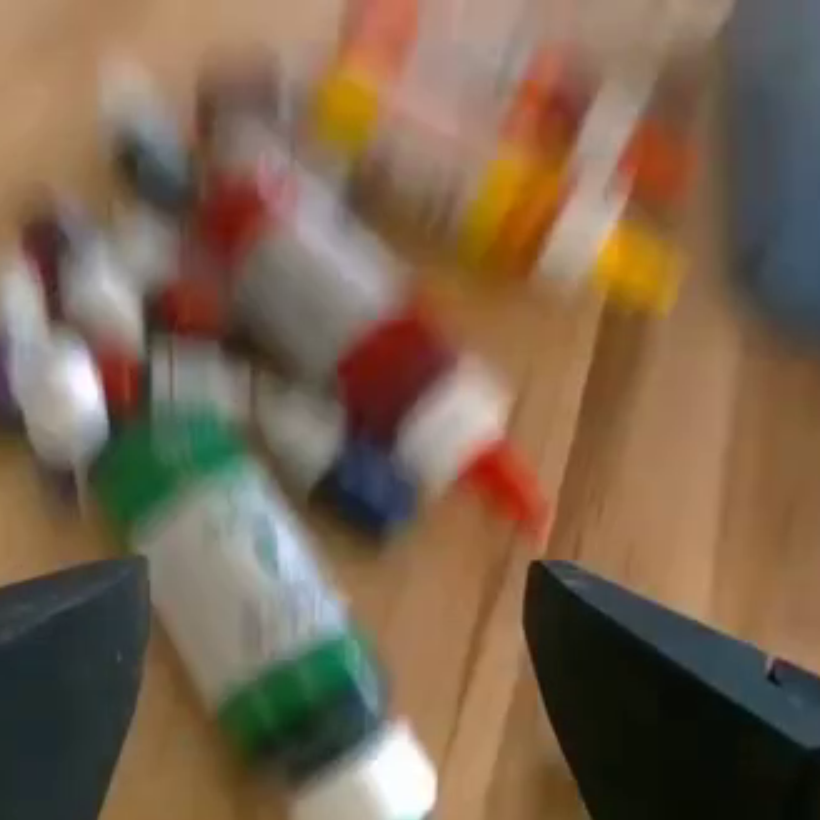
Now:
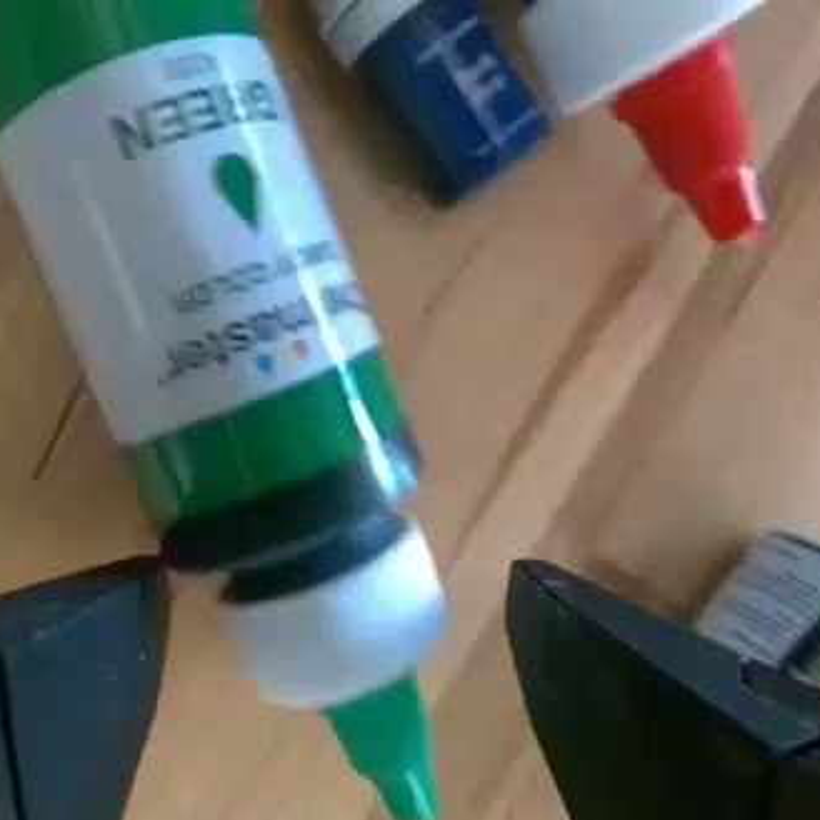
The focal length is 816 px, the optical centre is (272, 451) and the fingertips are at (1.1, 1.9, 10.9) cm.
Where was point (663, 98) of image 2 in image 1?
[481, 472]
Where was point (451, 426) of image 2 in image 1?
[415, 675]
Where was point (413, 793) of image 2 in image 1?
out of view
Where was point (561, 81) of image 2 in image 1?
[426, 478]
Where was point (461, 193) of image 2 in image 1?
[386, 545]
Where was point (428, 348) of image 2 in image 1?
[391, 633]
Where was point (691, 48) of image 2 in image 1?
[485, 445]
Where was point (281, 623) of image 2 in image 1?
[325, 803]
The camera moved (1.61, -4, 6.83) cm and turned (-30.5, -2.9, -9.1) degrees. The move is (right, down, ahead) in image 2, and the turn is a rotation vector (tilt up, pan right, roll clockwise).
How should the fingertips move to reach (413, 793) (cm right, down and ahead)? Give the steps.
In image 1: out of view, so can't triangulate
Depth by eye ≈ 10.5 cm
Right of the camera = (x - centre x) · depth / focal length = (413 - 272) · 10.5 / 816 = 1.8 cm
Down from the camera = (y - centre y) · depth / focal length = (793 - 451) · 10.5 / 816 = 4.4 cm
From the fingertips = (right, down, depth) - fingertips = (1.8, 4.4, 10.5) - (1.1, 1.9, 10.9) = (0.7, 2.5, -0.4) cm
Is that point where the fingertips would close? no
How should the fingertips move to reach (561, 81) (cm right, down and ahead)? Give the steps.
In image 1: (426, 478)
Lens distortion: too large to triangulate
Depth by eye ≈ 10.2 cm
Right of the camera = (x - centre x) · depth / focal length = (561 - 272) · 10.2 / 816 = 3.6 cm
Down from the camera = (y - centre y) · depth / focal length = (81 - 451) · 10.2 / 816 = -4.6 cm
From the fingertips = (right, down, depth) - fingertips = (3.6, -4.6, 10.2) - (1.1, 1.9, 10.9) = (2.5, -6.5, -0.7) cm
Is that point where the fingertips would close? no
